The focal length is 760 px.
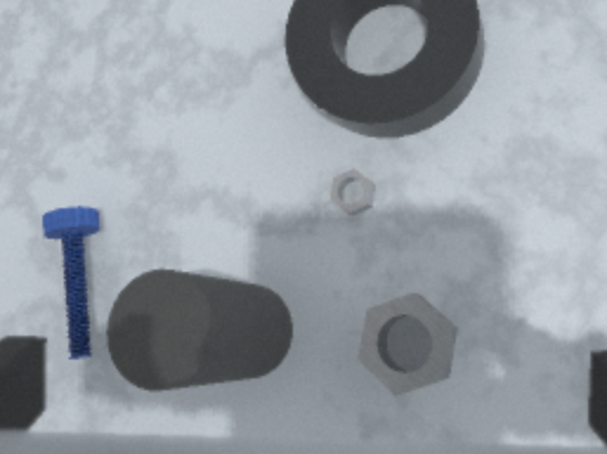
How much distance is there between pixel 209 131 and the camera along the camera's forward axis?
0.893ft

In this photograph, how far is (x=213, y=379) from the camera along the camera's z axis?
0.695 ft

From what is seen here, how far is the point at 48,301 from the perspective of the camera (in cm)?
28.3

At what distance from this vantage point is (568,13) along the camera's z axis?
237 mm

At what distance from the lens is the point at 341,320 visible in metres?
0.25

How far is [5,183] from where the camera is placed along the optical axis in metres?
0.30

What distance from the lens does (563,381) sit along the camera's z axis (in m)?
0.23

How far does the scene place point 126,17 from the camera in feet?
0.95

